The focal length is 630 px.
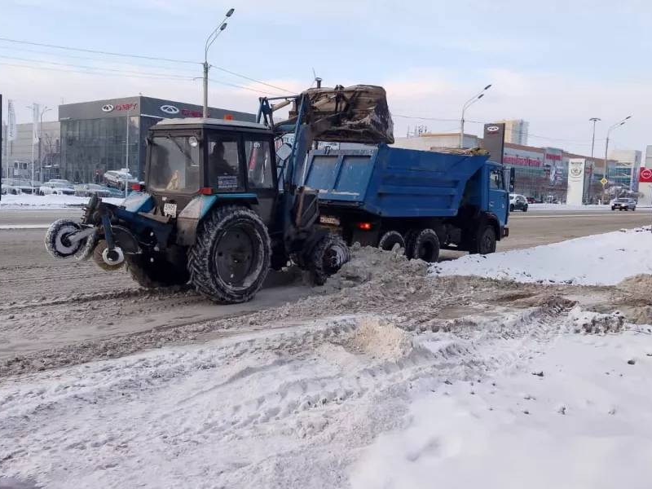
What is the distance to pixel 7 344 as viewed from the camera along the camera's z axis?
5.84 m

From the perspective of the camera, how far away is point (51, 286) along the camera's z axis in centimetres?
884

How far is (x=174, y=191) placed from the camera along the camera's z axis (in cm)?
820

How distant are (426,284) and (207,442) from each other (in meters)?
6.43

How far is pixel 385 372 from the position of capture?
206 inches

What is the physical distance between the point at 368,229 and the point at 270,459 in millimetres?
8569

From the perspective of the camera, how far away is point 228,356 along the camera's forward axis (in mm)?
5526

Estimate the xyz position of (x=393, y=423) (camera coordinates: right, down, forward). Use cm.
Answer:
(44, 118, 421)

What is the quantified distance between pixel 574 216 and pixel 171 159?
3396cm

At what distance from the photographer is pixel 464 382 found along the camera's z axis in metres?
5.08

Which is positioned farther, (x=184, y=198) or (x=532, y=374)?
(x=184, y=198)

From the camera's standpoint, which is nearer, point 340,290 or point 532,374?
point 532,374

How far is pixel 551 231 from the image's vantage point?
23.8 metres

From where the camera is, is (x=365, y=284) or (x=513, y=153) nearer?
(x=365, y=284)

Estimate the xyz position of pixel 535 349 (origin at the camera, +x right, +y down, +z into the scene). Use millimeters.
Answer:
(2055, 1030, 6327)

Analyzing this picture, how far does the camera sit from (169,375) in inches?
196

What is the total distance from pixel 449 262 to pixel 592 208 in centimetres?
5136

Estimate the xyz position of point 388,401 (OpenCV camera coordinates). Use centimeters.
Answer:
(45, 113, 457)

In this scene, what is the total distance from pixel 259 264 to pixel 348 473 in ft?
16.3

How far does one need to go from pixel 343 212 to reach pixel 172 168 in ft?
15.1

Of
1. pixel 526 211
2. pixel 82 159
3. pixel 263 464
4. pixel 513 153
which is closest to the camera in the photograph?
pixel 263 464

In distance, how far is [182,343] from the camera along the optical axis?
6033mm

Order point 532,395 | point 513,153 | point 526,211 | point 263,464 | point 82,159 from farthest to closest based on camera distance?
point 513,153 → point 82,159 → point 526,211 → point 532,395 → point 263,464
